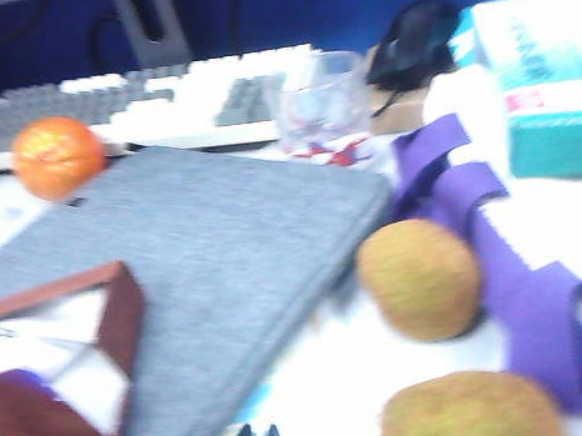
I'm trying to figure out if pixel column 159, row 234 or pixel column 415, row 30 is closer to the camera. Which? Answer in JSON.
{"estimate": "pixel column 159, row 234"}
